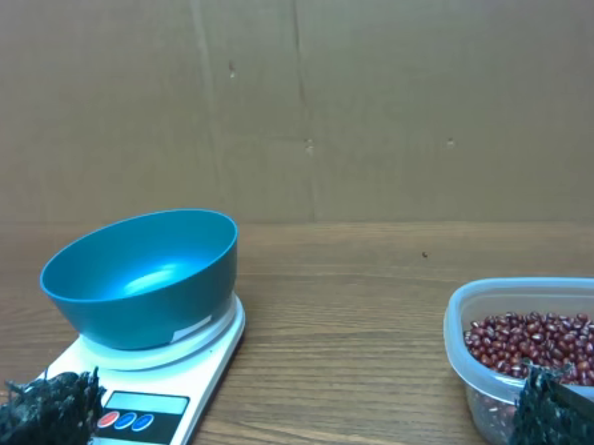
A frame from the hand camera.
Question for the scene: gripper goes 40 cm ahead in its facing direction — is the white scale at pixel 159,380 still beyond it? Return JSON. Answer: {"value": false}
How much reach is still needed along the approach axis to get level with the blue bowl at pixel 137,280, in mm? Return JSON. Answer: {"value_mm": 310}
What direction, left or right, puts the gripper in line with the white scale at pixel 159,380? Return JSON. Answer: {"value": "left"}
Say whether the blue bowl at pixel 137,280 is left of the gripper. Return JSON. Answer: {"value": true}
